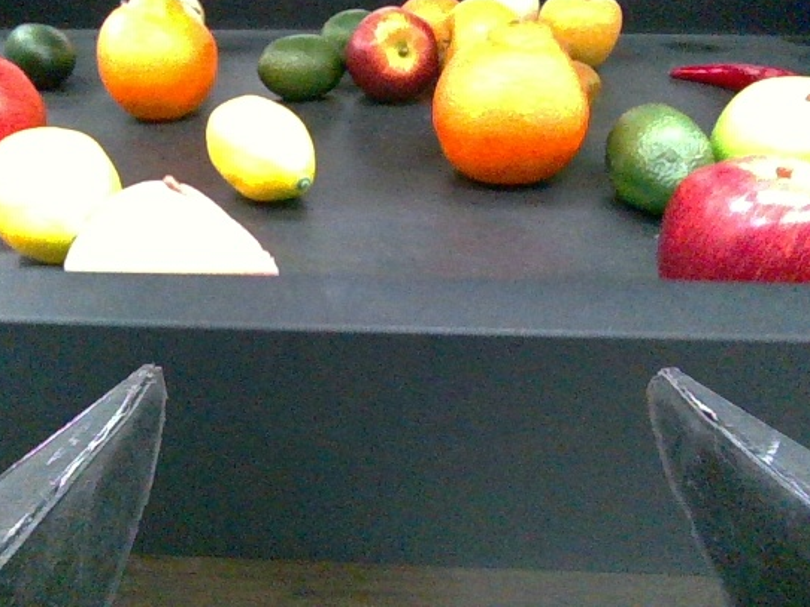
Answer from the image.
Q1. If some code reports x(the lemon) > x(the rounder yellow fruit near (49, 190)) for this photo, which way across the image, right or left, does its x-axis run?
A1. Right

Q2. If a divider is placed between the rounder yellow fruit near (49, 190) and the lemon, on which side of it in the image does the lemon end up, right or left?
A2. Right

